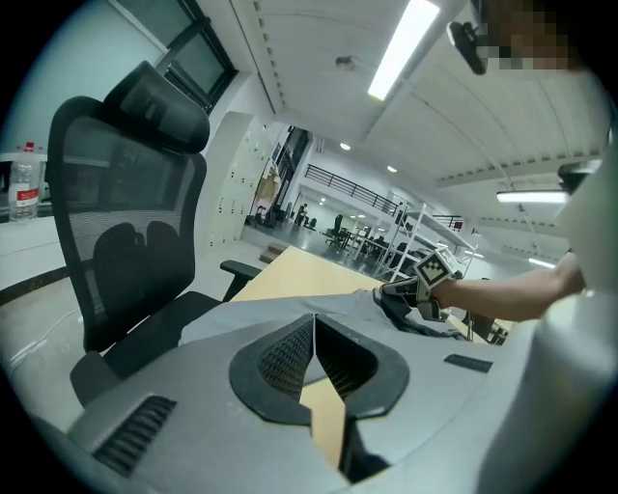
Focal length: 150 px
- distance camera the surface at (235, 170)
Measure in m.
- Around 1.507 m.
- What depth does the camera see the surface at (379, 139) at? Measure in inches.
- The surface at (379, 139) sits about 89.8 in away.
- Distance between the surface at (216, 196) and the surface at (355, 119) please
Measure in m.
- I'd say 2.502 m.
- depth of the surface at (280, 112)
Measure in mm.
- Somewhere near 2306 mm.
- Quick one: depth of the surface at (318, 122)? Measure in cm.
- The camera is 234.6 cm from the surface at (318, 122).
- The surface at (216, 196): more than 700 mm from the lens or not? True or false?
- true
